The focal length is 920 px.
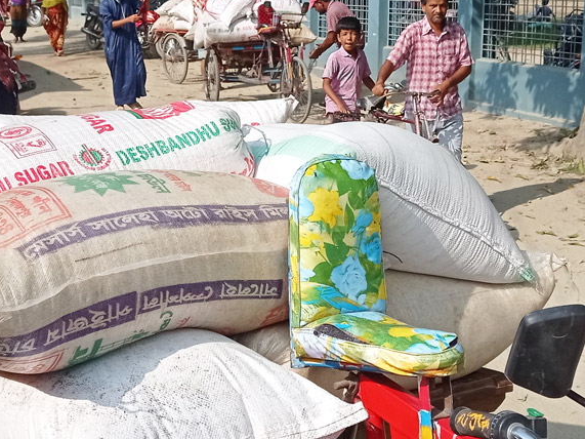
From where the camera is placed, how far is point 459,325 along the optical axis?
2.55 m

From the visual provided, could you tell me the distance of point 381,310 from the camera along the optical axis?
225 cm

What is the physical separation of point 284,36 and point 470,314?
953cm

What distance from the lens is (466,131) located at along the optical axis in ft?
34.8

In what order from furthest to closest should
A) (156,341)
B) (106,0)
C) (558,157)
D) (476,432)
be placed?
(106,0) → (558,157) → (156,341) → (476,432)

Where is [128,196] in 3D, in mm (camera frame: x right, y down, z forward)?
(-381, -53, 2128)

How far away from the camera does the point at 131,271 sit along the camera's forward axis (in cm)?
203

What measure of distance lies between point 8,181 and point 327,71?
15.7 ft

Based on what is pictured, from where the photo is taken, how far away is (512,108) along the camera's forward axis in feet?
36.6

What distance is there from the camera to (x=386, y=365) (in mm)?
1972

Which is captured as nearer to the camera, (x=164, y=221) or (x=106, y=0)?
(x=164, y=221)

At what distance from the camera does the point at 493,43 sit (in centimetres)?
1165

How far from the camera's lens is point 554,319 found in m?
1.66

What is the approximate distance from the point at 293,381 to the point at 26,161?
94cm

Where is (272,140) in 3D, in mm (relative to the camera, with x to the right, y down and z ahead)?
(-62, -240, 2788)

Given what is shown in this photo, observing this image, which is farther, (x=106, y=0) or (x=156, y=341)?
(x=106, y=0)

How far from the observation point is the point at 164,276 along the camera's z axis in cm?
208

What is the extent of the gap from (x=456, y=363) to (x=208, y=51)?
35.9 feet

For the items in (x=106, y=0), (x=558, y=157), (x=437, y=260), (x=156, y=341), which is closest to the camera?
(x=156, y=341)

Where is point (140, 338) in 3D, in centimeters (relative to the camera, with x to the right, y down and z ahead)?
(-35, 28, 215)

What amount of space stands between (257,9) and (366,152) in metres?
10.2

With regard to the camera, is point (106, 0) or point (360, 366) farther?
point (106, 0)

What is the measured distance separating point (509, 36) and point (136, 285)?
10.0m
